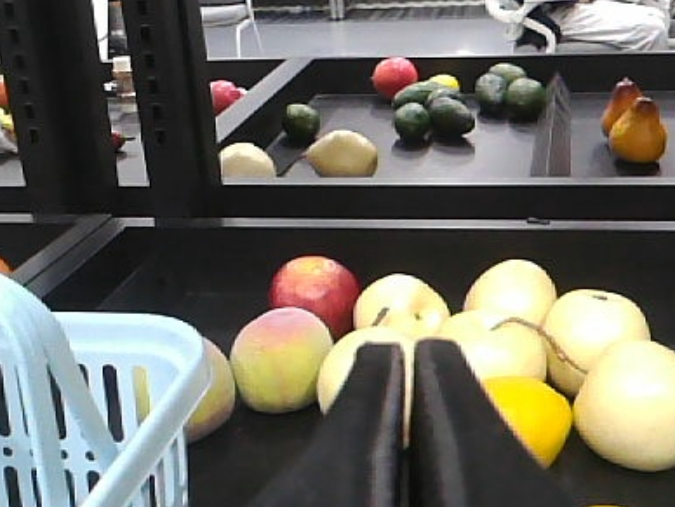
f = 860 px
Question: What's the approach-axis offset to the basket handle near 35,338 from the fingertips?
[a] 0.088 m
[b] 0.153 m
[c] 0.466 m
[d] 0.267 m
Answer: b

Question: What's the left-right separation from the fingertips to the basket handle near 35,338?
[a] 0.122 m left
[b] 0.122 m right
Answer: a

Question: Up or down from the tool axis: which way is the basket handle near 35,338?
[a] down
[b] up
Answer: a

